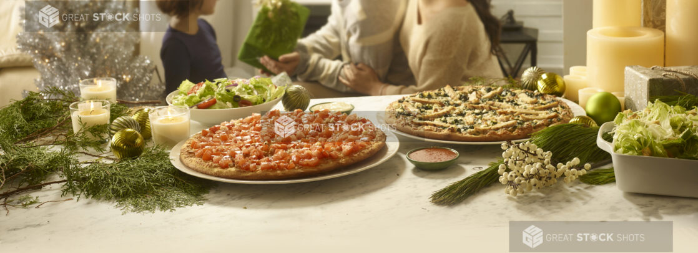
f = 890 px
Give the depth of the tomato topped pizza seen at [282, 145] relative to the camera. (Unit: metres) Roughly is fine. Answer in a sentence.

The z-distance from the camera to the tomato topped pizza seen at [282, 145] is 1.5 metres.

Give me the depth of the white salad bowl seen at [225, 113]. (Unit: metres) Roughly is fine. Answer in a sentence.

From where the picture was taken, the white salad bowl seen at [225, 113] is about 1.7 metres away.

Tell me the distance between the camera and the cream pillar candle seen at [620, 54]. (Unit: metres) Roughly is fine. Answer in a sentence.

In camera coordinates, the cream pillar candle seen at [620, 54] has a depth of 1.7 metres.

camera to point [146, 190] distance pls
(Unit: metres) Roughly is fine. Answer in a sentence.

Point [146, 190] is at a depth of 1.4 metres.

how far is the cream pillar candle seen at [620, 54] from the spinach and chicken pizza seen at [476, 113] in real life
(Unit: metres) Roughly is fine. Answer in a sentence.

Measured point to point, the spinach and chicken pizza seen at [476, 113] and the cream pillar candle seen at [620, 54] are 0.3 metres apart.

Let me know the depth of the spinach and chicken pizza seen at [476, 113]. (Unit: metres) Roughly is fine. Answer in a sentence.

From where the picture was taken, the spinach and chicken pizza seen at [476, 113] is about 1.7 metres away.

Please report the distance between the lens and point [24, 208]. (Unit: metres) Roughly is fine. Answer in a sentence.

The range from the camera to point [24, 208] is 1.4 metres.

